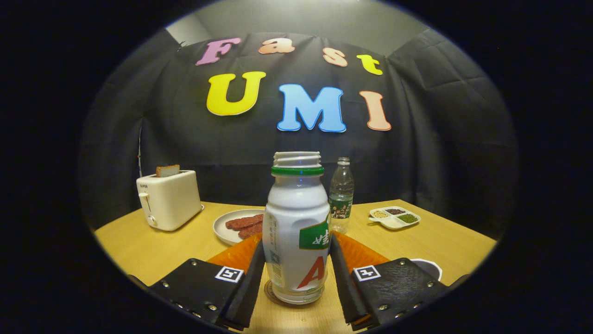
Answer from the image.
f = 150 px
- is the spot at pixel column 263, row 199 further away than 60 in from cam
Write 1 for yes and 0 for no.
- 0
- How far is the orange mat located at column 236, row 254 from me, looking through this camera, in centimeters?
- approx. 8.8 cm
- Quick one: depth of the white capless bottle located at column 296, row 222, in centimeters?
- approx. 9.3 cm
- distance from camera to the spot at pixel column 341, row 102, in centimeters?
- approx. 70.5 cm
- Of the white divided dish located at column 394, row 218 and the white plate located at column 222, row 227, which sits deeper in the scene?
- the white divided dish
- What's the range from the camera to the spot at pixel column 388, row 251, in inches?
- approx. 9.9 in
